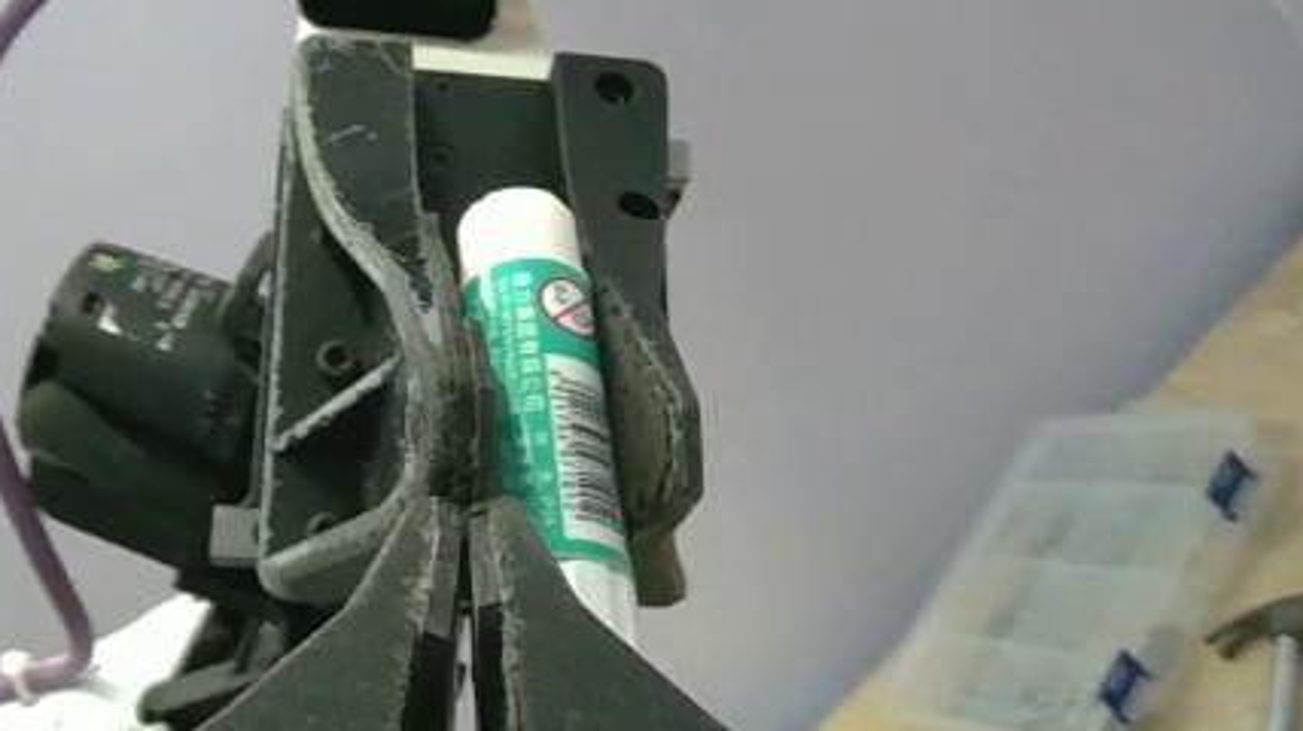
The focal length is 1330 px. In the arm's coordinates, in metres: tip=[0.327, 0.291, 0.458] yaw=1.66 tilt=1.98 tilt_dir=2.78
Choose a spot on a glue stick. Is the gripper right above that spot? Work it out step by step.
Glue stick: at (549, 397)
Going straight down, the gripper lands: below the image
Offset right in the image ~ 0.022 m
Offset up in the image ~ 0.019 m
Image right, in the arm's axes = (cos(yaw), sin(yaw)) = (cos(1.66), sin(1.66)) = (-0.089, 0.996)
Image up, in the arm's axes = (-sin(yaw), cos(yaw)) = (-0.996, -0.089)
Move = offset right * image right + offset up * image up = 0.022 * (-0.089, 0.996) + 0.019 * (-0.996, -0.089) = (-0.021, 0.020) m
Target = tip + move = (0.327, 0.291) + (-0.021, 0.020) = (0.306, 0.311) m
Distance to move = sqrt((-0.021)**2 + 0.020**2) = 0.029 m
Lined up (within 0.02 m)? 0.029 >= 0.02, so no
